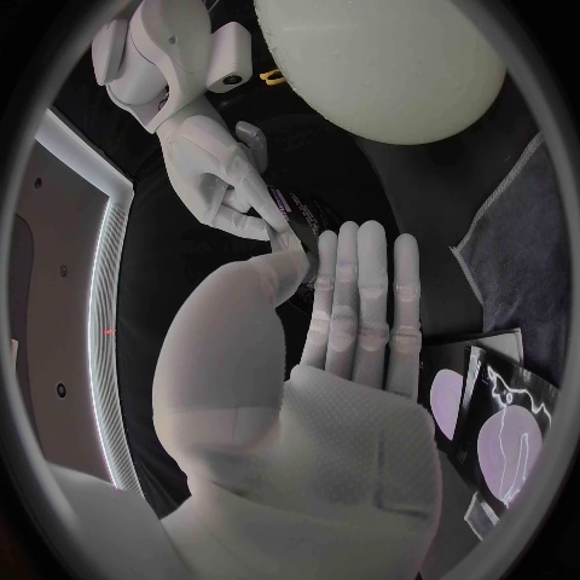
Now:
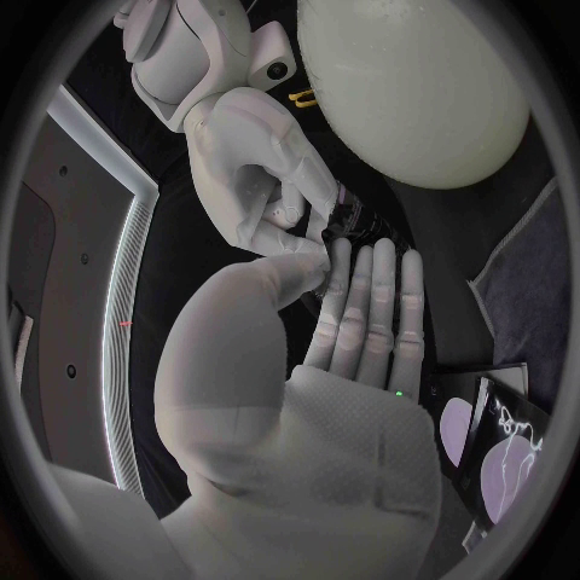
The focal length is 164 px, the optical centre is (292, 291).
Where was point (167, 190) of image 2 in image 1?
[142, 187]
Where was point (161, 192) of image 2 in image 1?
[136, 190]
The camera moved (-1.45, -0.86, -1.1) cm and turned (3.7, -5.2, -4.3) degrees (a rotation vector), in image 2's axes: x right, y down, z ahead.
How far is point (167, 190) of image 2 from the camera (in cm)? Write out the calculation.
In image 1: (142, 187)
Lens distortion: too large to triangulate
Estimated depth ~ 100.7 cm
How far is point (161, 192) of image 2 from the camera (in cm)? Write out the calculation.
In image 1: (136, 190)
Lens distortion: too large to triangulate
Estimated depth ~ 103.5 cm
